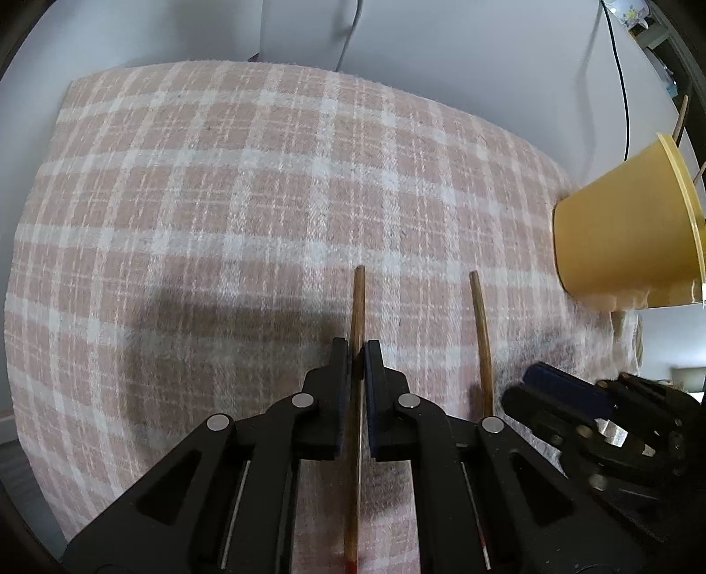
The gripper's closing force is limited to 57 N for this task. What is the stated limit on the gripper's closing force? The closing force is limited to 57 N.
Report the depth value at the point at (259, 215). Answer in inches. about 4.5 inches
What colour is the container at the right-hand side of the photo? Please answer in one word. Yellow
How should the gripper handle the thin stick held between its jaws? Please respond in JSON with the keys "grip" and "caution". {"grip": "light but steady", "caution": "avoid bending or squeezing it hard, as it may snap"}
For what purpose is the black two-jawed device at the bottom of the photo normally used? Grasping and holding objects
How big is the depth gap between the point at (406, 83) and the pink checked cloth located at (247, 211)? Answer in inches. about 6.3 inches
